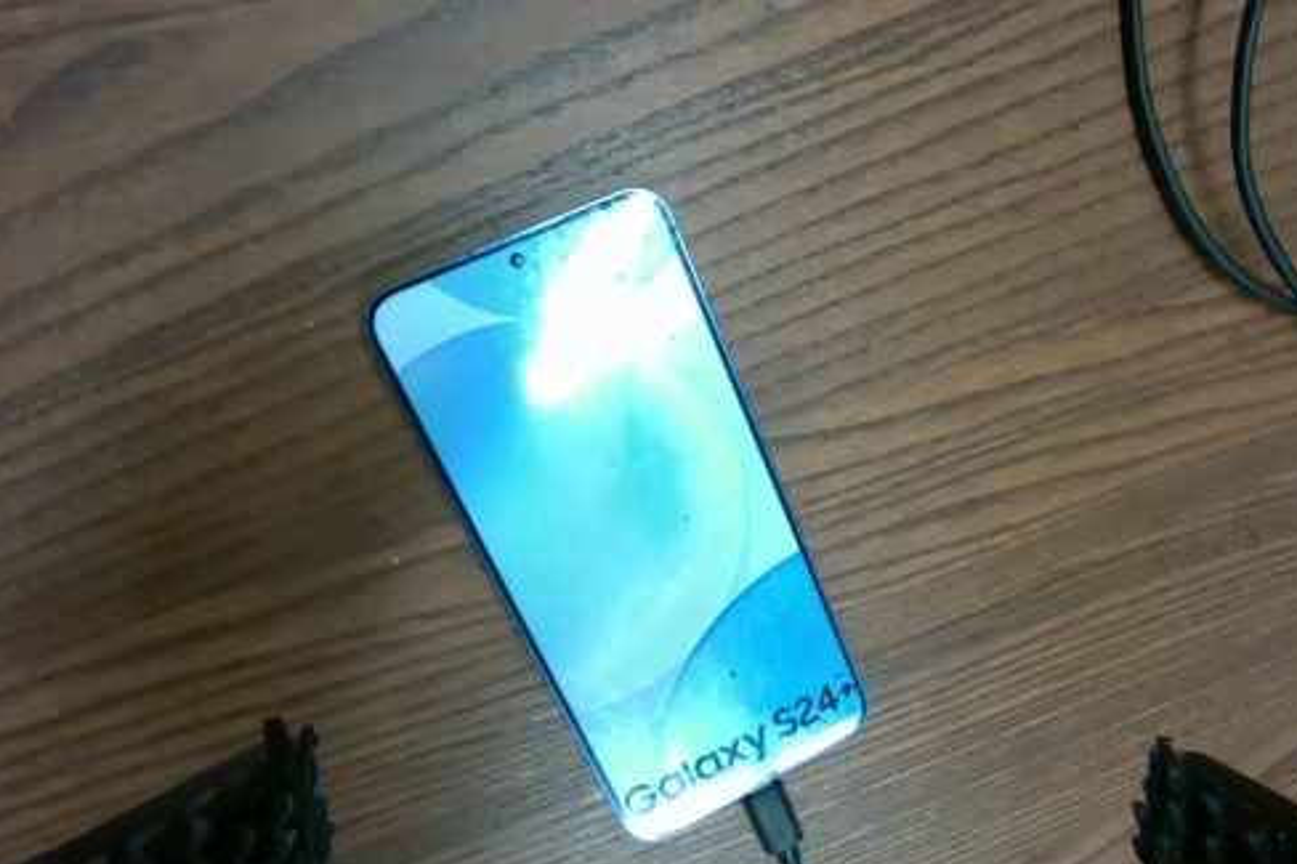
> What's the minimum gripper opening that fits around the phone near (554, 354), in centimeters?
7.4
> Give an estimate of the overall length of the phone near (554, 354). Report lengths in centimeters.
15.6
> Guess how far the phone near (554, 354) is from the lens. Report lengths in centimeters.
20.3
